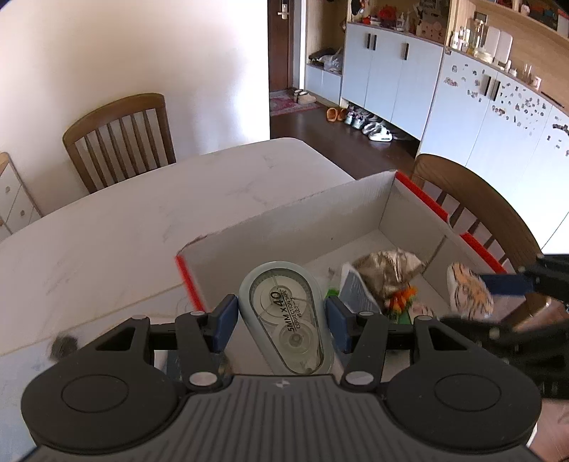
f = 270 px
The spot located at (285, 316) from the open cardboard box located at (285, 217), distance?
0.146 meters
Does the white table located at (125, 220) fall at a range of less than 0.2 meters from the camera?
no
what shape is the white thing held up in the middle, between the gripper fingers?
it's a long oval with rounded ends.
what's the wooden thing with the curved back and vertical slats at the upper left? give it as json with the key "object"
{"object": "chair"}
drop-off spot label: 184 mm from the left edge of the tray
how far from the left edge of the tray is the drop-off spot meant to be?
the drop-off spot is meant to be 184 mm from the left edge of the tray.
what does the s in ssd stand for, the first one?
solid
what depth is the spot located at (285, 316) at
0.141 meters
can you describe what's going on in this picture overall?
a black gripper is holding a white rounded object over an open box with red edges that has a few things inside. the box sits on a pale table with wooden chairs around it. behind that there are white cabinets and some shoes on the floor by a doorway.
